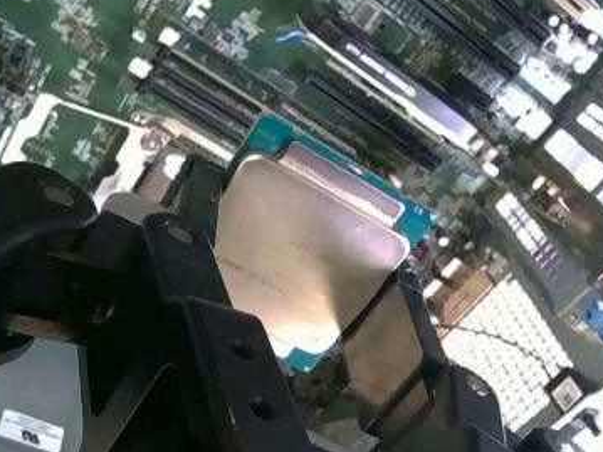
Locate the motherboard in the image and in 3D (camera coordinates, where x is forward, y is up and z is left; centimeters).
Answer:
(410, 17), at (33.9, 10.3, -5.4)

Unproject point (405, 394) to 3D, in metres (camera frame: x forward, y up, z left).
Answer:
(0.126, -0.032, -0.020)

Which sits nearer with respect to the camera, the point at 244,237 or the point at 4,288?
the point at 4,288

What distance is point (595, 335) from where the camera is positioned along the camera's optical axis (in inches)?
11.85

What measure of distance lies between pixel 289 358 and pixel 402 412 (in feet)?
0.127

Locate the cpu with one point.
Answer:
(308,257)

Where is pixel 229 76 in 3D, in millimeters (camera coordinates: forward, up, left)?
(344, 76, 37)

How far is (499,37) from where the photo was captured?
349mm

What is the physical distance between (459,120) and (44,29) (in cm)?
20.2

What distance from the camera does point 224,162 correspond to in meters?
0.365

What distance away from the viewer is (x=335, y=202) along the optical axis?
0.136 meters

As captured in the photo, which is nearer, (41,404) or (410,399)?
(410,399)

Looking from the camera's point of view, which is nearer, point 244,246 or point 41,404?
point 244,246

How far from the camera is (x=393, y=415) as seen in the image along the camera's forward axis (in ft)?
0.416

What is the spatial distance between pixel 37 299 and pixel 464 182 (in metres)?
0.322

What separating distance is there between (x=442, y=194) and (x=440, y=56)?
0.081 metres

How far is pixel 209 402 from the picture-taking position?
75 mm

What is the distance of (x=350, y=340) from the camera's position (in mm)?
153

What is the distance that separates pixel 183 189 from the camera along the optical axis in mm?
133
